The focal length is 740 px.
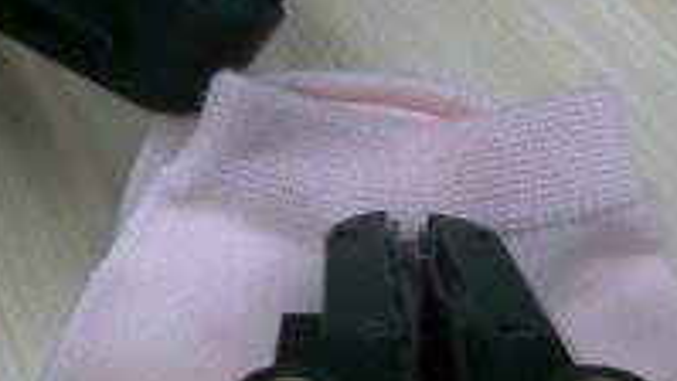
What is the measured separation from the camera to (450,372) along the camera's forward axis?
0.076 m

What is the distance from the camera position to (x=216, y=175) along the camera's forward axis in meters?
0.097

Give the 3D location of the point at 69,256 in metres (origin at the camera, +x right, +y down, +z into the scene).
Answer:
(-0.047, 0.012, 0.129)

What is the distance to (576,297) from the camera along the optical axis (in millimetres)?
98

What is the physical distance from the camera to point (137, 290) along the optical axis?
0.097 metres

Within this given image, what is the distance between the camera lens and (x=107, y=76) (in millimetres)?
100

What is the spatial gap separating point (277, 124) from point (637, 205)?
0.157ft

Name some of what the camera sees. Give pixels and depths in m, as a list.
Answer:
- small pale pink knitted sock [267, 267]: 0.099 m

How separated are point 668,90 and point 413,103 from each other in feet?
0.198

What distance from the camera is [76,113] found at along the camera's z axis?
0.143m

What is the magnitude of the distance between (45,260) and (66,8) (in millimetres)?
53

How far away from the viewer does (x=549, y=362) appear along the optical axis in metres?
0.070

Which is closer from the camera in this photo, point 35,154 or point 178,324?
point 178,324

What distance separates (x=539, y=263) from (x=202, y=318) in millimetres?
45

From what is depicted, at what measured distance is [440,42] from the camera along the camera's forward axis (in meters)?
0.145

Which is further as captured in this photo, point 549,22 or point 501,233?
point 549,22

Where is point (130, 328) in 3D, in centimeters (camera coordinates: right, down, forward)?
(-2.7, 1.8, 9.6)

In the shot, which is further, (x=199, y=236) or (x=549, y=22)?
(x=549, y=22)
